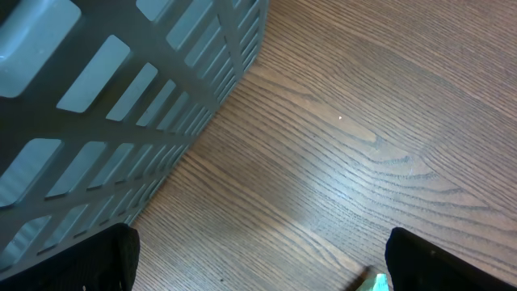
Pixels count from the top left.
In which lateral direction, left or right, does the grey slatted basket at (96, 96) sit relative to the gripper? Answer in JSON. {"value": "left"}
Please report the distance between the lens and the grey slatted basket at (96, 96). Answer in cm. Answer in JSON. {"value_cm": 9.8}
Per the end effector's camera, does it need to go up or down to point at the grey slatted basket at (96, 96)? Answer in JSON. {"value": "up"}
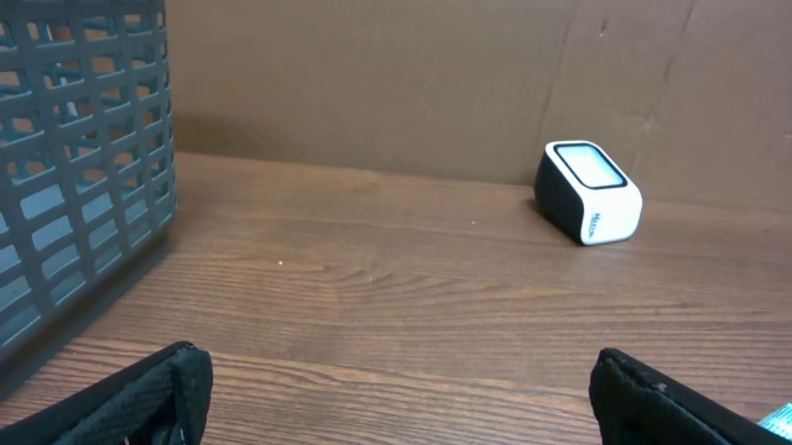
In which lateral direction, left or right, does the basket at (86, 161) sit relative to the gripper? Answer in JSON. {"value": "left"}
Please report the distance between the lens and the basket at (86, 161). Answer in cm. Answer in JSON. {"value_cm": 26.4}
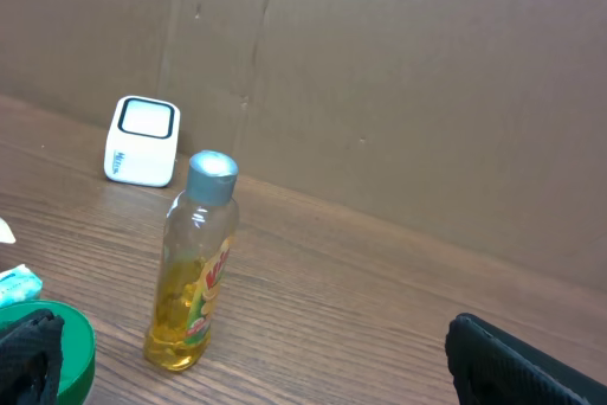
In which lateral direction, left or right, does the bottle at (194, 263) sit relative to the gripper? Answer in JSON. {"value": "left"}
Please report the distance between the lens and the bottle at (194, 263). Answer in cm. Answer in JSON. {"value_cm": 24.5}
